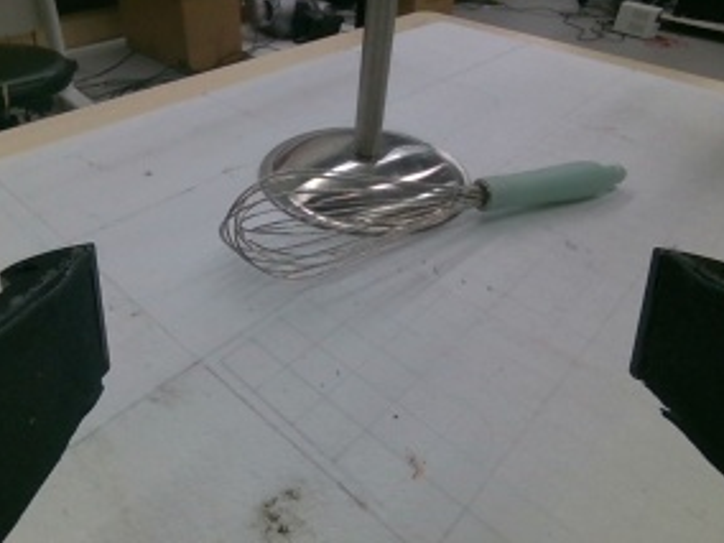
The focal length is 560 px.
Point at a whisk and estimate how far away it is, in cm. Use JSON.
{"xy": [314, 217], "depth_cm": 34.7}
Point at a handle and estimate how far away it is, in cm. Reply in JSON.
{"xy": [567, 182], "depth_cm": 36.6}
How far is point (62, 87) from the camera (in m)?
1.142
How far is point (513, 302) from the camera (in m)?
0.296
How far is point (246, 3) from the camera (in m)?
2.518
